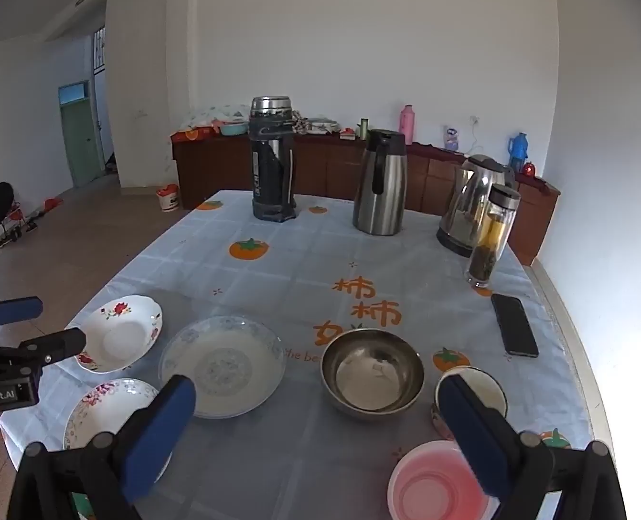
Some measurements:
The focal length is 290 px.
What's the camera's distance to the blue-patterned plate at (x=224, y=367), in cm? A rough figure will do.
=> around 37 centimeters
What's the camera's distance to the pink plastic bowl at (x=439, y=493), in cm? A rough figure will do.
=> around 23 centimeters
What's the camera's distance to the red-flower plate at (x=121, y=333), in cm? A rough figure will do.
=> around 41 centimeters
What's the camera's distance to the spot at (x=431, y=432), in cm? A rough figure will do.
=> around 30 centimeters
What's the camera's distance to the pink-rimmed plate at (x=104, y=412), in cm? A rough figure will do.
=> around 28 centimeters
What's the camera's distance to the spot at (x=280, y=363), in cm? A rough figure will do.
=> around 36 centimeters
